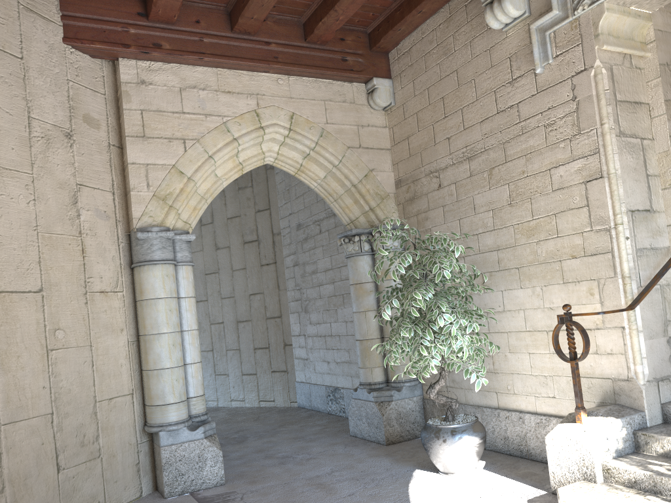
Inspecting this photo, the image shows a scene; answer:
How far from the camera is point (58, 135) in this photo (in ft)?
11.6

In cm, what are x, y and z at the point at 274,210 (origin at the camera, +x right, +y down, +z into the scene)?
(-75, -84, 715)

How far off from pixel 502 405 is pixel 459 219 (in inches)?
52.3

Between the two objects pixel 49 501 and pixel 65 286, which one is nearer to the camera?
pixel 49 501

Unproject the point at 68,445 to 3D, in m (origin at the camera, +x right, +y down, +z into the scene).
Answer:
(-1.52, 0.95, 3.31)

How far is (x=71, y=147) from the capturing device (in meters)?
3.61

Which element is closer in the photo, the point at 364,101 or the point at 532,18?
the point at 532,18

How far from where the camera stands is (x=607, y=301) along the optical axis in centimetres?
315

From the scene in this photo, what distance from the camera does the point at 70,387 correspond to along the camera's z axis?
133 inches

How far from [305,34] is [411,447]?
324cm

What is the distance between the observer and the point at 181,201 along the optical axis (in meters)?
4.01

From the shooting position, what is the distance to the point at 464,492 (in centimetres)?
321

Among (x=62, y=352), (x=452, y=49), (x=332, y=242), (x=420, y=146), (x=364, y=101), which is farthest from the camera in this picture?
(x=332, y=242)

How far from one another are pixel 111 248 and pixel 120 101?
3.35 ft

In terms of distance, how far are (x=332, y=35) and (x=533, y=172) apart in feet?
6.25

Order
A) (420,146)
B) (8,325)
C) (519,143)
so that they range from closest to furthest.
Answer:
(8,325) < (519,143) < (420,146)

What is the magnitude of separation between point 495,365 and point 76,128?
3.14 metres

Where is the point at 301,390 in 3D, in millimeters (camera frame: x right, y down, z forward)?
(-405, 1320, 6831)

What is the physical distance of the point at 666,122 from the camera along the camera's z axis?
3.20 meters

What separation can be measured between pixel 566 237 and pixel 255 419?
4149 millimetres

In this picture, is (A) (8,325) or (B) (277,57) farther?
(B) (277,57)

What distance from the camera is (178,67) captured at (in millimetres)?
4110

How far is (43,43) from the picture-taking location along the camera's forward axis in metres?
3.50
